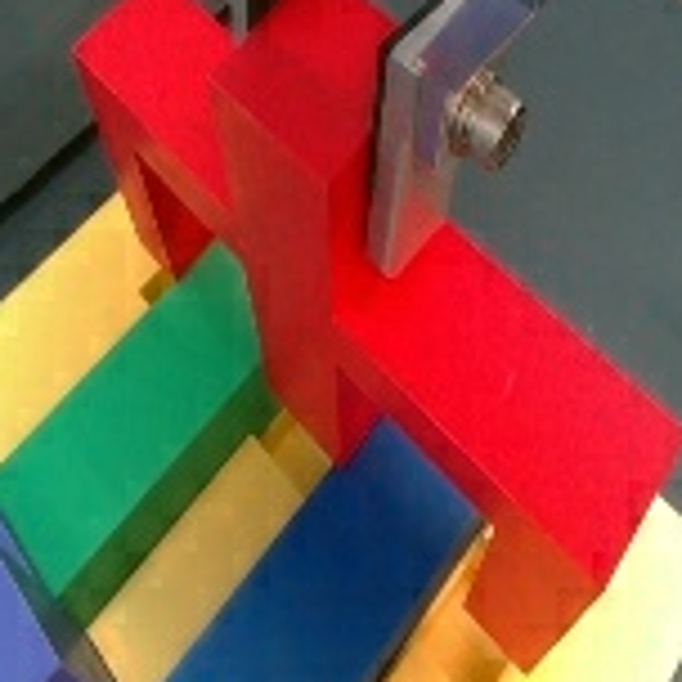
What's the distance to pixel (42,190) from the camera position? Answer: Roughly 348 millimeters.
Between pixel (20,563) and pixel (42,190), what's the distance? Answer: They're about 214 millimeters apart.
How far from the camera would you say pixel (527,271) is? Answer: I'd estimate 333 millimeters.
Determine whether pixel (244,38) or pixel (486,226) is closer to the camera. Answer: Pixel (244,38) is closest.
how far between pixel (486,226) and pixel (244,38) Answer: The distance is about 228 millimeters.
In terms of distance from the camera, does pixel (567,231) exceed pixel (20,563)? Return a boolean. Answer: true
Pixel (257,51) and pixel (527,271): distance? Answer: Estimated: 229 millimeters.
